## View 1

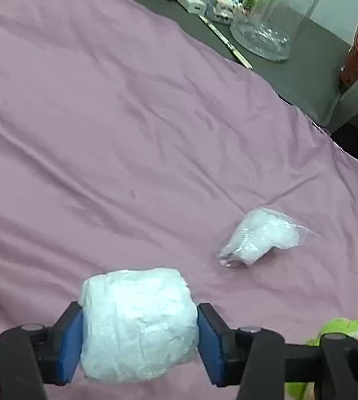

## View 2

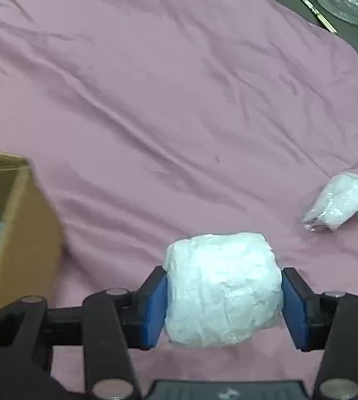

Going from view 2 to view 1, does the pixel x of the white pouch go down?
yes
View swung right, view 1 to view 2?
no
